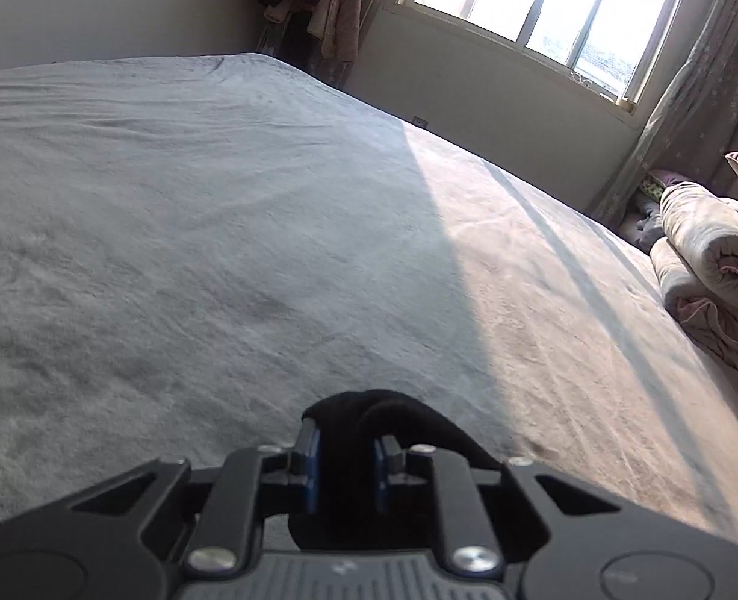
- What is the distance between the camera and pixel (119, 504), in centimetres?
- 7.5 cm
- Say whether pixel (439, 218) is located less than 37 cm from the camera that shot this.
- no
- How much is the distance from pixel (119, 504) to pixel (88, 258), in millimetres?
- 287 mm
